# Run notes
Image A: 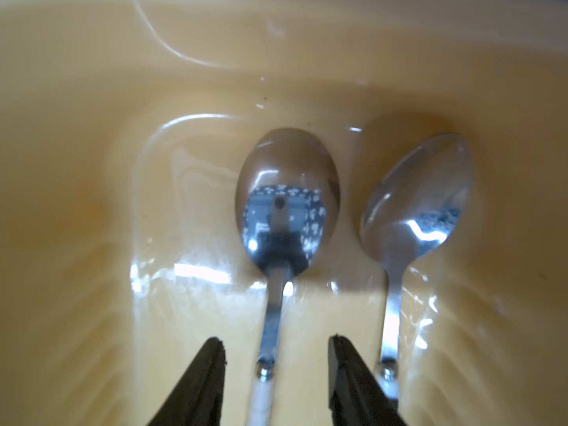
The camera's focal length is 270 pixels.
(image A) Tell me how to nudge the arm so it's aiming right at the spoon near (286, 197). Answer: 0.4 cm to the right, 4.5 cm up.
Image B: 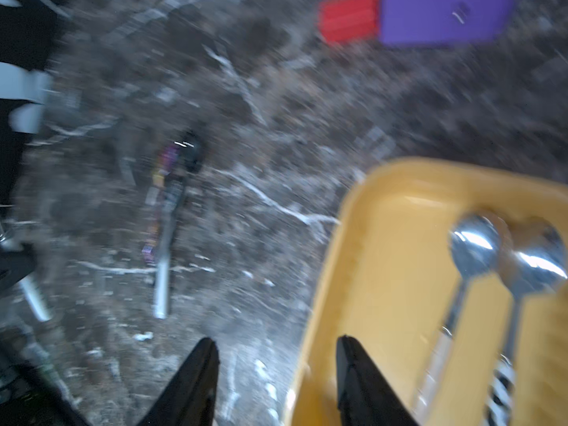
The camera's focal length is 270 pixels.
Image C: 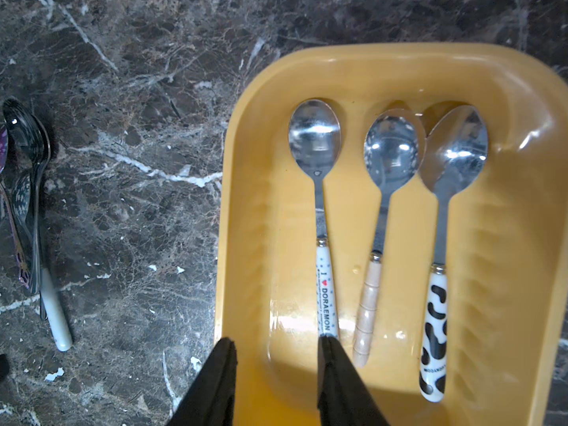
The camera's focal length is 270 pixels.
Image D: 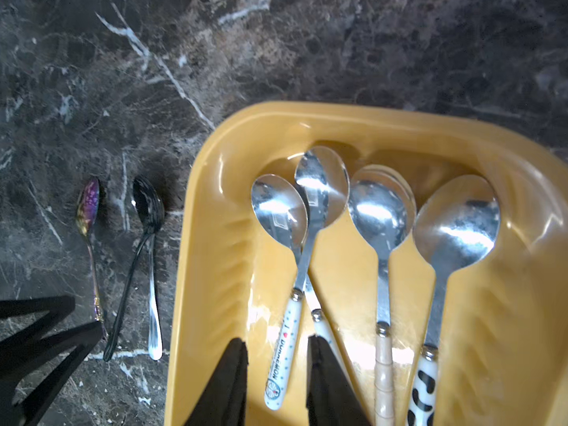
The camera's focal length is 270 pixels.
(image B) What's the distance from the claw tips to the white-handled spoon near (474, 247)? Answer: ~19.5 cm.
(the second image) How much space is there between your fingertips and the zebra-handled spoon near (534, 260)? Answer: ~21.4 cm.
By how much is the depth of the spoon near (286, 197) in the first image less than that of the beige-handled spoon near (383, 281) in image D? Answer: 6.9 cm.
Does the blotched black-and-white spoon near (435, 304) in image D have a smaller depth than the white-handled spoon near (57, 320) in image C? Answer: Yes.
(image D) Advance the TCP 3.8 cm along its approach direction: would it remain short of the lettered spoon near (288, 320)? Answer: Yes.
